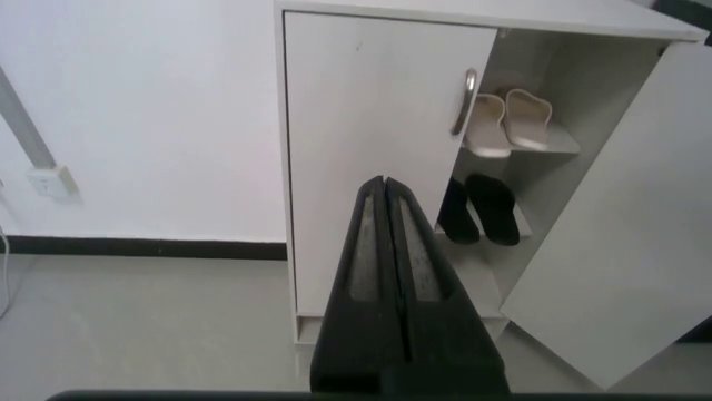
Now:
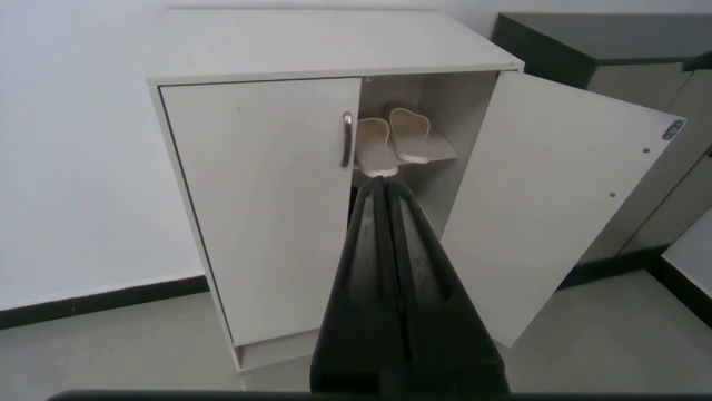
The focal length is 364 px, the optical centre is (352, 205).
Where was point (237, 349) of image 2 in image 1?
[298, 319]
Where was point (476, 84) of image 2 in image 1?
[627, 65]
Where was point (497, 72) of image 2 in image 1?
[665, 45]
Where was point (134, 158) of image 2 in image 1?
[236, 112]
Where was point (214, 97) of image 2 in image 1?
[336, 31]
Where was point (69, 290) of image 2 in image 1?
[157, 234]
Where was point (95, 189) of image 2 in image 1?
[196, 139]
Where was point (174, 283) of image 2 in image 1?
[248, 247]
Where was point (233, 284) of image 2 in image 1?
[310, 249]
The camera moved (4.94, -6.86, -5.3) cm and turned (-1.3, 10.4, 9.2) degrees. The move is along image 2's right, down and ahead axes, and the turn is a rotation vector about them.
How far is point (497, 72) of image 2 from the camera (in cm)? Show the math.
In image 1: (665, 45)
Lens distortion: small
With the camera's turn undone = (665, 45) rotated by (1.3, -10.4, -9.2) degrees = (542, 16)
Disparity in y = 16 - 72 = -56 px
Pixels from centre = 16 - 205 = -189 px
Depth = (focal length * move down - pixels from centre * move ahead) / disparity = (364 * (-6.86) - (-189) * (-5.3)) / (-56) = (-2497.04 - 1001.7) / (-56) = -3498.74 / (-56) = 62.5 cm
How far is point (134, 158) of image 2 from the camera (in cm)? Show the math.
In image 1: (236, 112)
Lens distortion: small
With the camera's turn undone = (236, 112) rotated by (1.3, -10.4, -9.2) degrees = (141, 122)
Disparity in y = 122 - 158 = -36 px
Pixels from centre = 122 - 205 = -83 px
Depth = (focal length * move down - pixels from centre * move ahead) / disparity = (364 * (-6.86) - (-83) * (-5.3)) / (-36) = (-2497.04 - 439.9) / (-36) = -2936.94 / (-36) = 81.6 cm
